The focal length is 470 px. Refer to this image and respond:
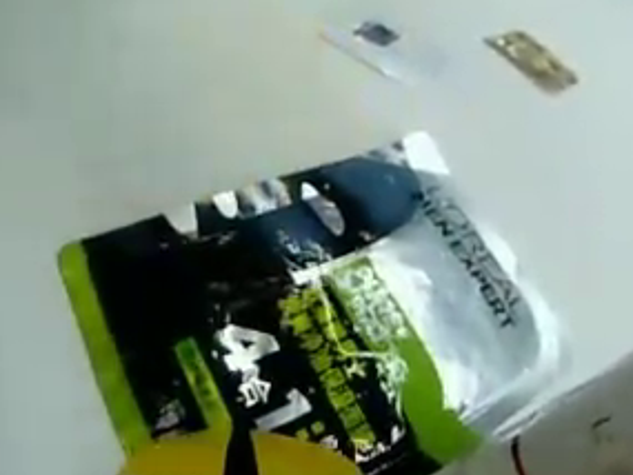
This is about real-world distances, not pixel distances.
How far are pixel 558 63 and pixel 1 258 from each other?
0.379m

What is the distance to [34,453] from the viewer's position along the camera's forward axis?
4.12 inches

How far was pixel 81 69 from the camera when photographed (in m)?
0.195

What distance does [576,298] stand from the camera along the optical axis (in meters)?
0.185

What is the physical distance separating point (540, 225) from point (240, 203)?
0.455 ft

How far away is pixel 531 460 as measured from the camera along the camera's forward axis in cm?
9.7

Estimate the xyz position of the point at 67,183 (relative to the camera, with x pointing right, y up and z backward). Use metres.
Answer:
(-0.092, 0.020, -0.158)

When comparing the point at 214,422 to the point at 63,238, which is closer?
the point at 214,422

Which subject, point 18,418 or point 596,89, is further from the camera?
point 596,89

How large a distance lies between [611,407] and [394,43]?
0.239 metres

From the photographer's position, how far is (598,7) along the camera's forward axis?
1.567ft

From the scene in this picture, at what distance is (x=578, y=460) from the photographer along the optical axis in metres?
0.081

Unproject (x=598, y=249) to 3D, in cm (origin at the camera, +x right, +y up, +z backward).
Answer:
(14.3, -0.7, -20.7)

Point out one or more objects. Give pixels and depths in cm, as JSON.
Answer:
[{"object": "flat green-and-black sachet", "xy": [294, 327], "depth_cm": 14.4}]

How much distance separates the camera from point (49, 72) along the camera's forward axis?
19.1cm

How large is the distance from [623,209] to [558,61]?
14.9 centimetres

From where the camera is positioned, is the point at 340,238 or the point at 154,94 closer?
the point at 340,238

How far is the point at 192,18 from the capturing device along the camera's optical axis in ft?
0.777
